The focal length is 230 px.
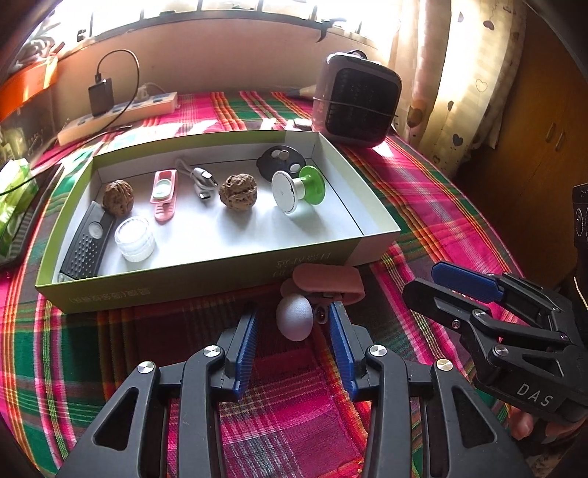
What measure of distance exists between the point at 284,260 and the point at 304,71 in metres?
0.568

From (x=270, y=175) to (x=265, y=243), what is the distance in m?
0.072

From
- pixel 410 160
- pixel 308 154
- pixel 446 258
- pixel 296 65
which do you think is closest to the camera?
pixel 446 258

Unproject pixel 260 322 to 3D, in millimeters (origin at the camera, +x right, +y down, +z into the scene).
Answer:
(-19, 41, 125)

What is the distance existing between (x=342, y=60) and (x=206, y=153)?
19.8 cm

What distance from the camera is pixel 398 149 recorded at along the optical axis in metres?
0.354

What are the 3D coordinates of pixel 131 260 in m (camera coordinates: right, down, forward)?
(-0.109, 0.007, 0.125)

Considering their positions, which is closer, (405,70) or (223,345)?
(223,345)

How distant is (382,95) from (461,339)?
11.39 inches

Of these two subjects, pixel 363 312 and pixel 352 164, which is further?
pixel 352 164

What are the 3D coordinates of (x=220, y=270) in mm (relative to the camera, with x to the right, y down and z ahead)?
(-36, 10, 109)

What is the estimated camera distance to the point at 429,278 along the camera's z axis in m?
0.170

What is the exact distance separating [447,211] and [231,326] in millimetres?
289

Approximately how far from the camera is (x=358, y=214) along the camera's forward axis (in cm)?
18.4

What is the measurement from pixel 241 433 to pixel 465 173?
1.099 m

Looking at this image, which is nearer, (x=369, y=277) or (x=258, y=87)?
(x=369, y=277)

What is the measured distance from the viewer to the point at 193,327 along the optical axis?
0.374ft

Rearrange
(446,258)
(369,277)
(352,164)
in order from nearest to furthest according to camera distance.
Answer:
1. (369,277)
2. (446,258)
3. (352,164)

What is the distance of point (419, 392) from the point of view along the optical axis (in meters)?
0.061

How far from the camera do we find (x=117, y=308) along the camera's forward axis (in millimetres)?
106

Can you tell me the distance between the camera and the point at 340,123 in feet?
0.855

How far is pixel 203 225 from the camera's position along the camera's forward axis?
158 millimetres

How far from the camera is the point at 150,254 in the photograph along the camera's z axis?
133 millimetres
